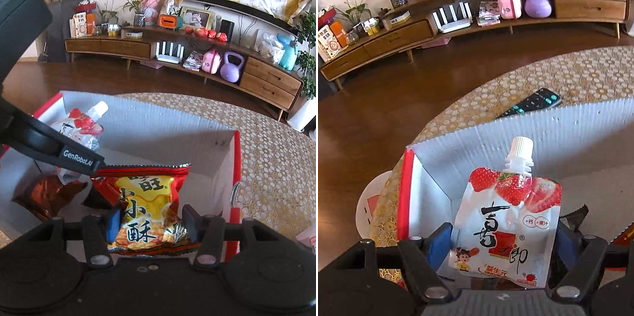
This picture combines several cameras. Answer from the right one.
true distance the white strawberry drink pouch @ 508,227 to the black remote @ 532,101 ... 23.1 centimeters
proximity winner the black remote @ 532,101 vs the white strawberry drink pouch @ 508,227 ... the white strawberry drink pouch
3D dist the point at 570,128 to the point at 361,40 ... 195.1 centimeters
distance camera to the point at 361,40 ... 151.3 centimeters
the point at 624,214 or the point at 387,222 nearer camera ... the point at 624,214
